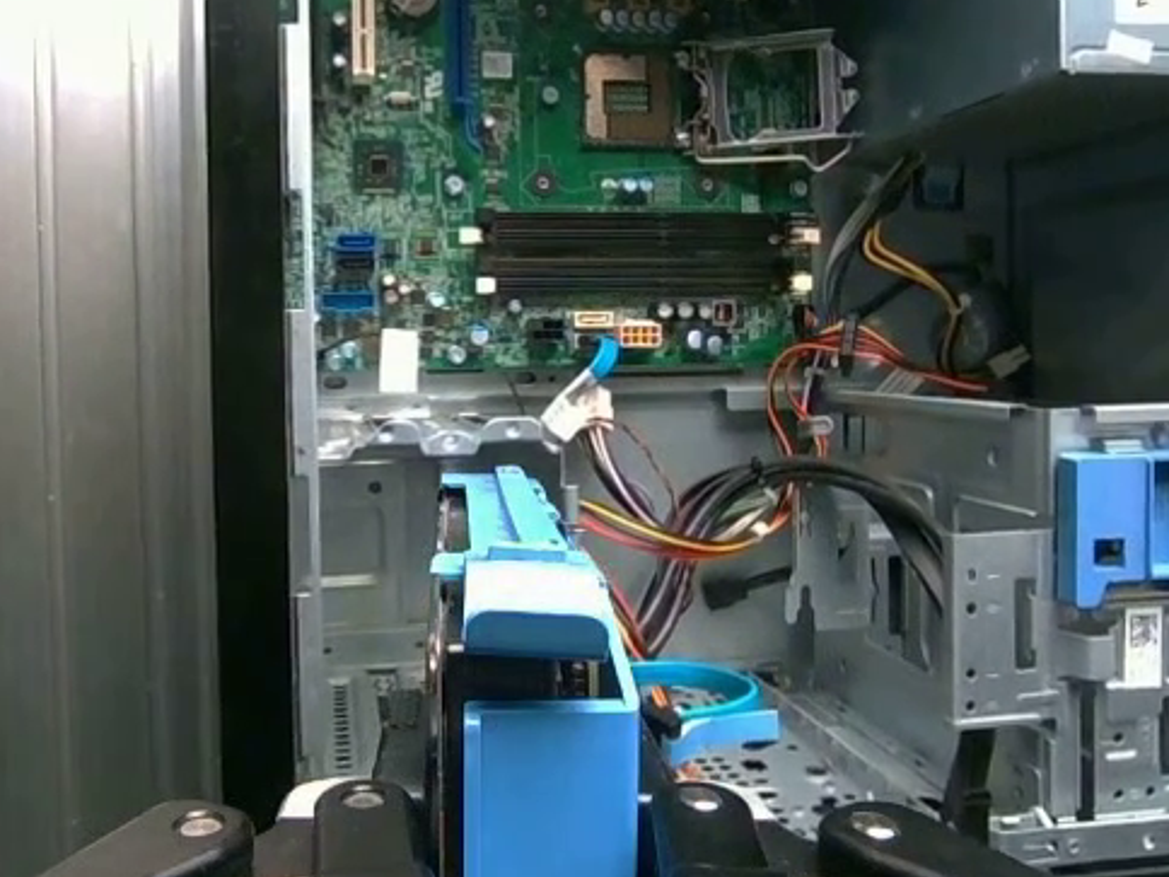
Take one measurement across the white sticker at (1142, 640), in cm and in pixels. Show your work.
Real size ≈ 2.5 cm
Endpoints: (1142, 607), (1142, 687)
Size in pixels = 687 - 607 = 80 px
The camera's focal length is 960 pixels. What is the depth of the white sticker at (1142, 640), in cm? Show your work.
Depth = focal length · real size / size in pixels = 960 · 2.5 / 80 = 30.0 cm
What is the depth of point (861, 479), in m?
0.366
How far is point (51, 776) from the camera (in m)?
0.412
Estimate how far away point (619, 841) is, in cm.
11.1
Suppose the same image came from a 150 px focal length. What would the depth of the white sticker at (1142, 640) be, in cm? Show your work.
Depth = focal length · real size / size in pixels = 150 · 2.5 / 80 = 4.7 cm
